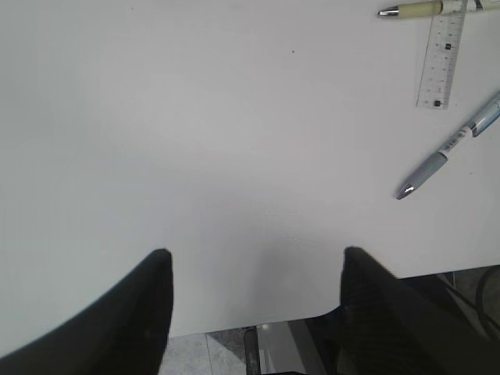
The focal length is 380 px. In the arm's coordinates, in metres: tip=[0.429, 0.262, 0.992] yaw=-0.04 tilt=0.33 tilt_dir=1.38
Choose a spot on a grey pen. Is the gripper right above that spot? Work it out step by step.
Grey pen: at (488, 115)
Going straight down, the gripper lands at: (240, 200)
Gap right in the picture ≈ 0.223 m
Gap up in the picture ≈ 0.079 m
Picture right, in the arm's axes = (cos(yaw), sin(yaw)) = (cos(-0.04), sin(-0.04)) = (0.999, -0.040)
Picture up, in the arm's axes = (-sin(yaw), cos(yaw)) = (0.040, 0.999)
Move = gap right × picture right + gap up × picture up = 0.223 × (0.999, -0.040) + 0.079 × (0.040, 0.999) = (0.226, 0.070) m
Goal = tip + move = (0.429, 0.262) + (0.226, 0.070) = (0.655, 0.332) m
Distance to move = √(0.226² + 0.070²) = 0.237 m
Lined up (within 0.02 m)? 0.237 ≥ 0.02, so no
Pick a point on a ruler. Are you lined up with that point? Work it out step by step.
Ruler: at (447, 26)
Going straight down, the gripper lands at: (240, 200)
Gap right in the picture ≈ 0.185 m
Gap up in the picture ≈ 0.159 m
Picture right, in the arm's axes = (cos(yaw), sin(yaw)) = (cos(-0.04), sin(-0.04)) = (0.999, -0.040)
Picture up, in the arm's axes = (-sin(yaw), cos(yaw)) = (0.040, 0.999)
Move = gap right × picture right + gap up × picture up = 0.185 × (0.999, -0.040) + 0.159 × (0.040, 0.999) = (0.191, 0.151) m
Goal = tip + move = (0.429, 0.262) + (0.191, 0.151) = (0.620, 0.413) m
Distance to move = √(0.191² + 0.151²) = 0.243 m
Lined up (within 0.02 m)? 0.243 ≥ 0.02, so no
